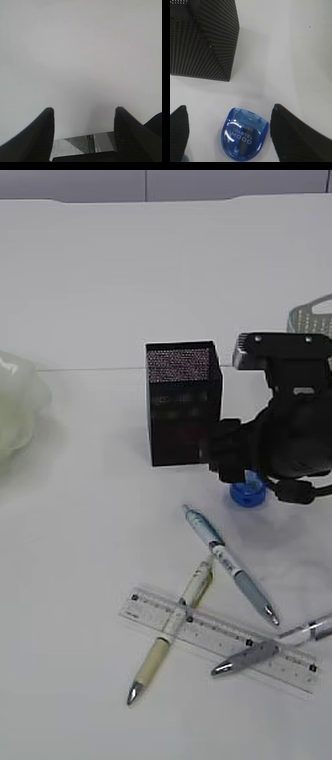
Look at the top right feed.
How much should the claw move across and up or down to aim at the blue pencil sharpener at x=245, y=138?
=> Right by 0.014 m / down by 0.033 m.
